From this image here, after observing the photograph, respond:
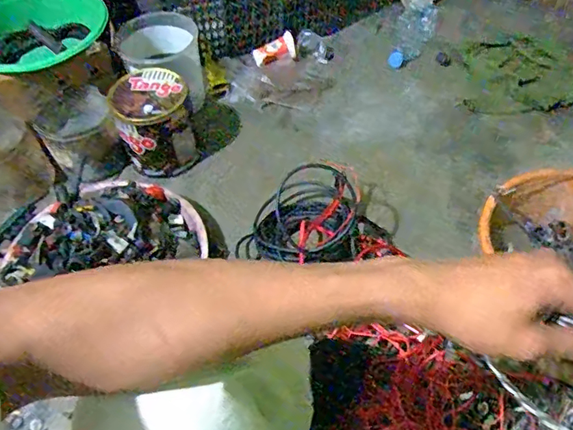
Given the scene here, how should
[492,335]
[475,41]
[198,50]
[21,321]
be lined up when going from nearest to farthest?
[21,321], [492,335], [198,50], [475,41]

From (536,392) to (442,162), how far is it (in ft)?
1.72

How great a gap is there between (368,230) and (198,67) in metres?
0.51

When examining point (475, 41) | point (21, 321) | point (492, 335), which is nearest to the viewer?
point (21, 321)

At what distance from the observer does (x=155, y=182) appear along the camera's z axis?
983mm

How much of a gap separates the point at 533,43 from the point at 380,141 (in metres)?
0.41

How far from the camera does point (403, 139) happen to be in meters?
1.12

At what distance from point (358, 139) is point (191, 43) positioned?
0.42 meters

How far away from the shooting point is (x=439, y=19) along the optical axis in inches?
50.33

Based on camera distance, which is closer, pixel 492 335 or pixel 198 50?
pixel 492 335

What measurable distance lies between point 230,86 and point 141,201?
0.41 m

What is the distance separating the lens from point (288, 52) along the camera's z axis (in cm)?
115.9

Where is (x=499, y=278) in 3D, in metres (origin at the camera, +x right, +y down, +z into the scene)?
(0.124, 0.037, 0.290)

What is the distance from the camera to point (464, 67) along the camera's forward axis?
115.4 cm

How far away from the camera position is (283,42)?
3.779 ft

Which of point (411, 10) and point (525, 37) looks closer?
point (525, 37)

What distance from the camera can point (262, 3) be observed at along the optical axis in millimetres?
1136

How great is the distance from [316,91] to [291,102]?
7.4 cm

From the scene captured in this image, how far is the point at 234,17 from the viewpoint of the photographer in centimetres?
113.3

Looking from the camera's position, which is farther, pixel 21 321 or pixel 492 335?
pixel 492 335

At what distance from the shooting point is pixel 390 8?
1298mm

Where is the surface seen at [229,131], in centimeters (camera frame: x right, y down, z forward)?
(-12.6, -18.2, 109.0)

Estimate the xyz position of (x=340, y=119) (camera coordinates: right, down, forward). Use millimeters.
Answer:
(125, -221, 1150)
